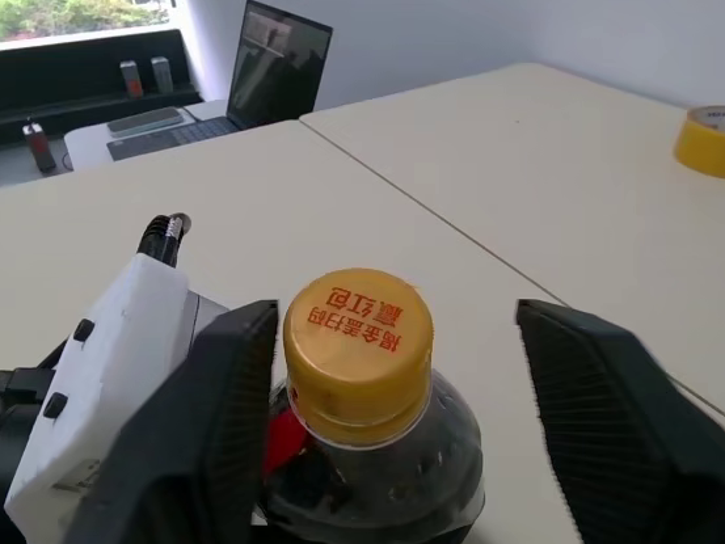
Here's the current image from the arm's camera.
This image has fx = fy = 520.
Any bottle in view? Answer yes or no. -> yes
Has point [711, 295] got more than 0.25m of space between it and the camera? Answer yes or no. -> yes
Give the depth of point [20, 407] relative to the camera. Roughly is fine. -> The camera is 0.15m from point [20, 407].
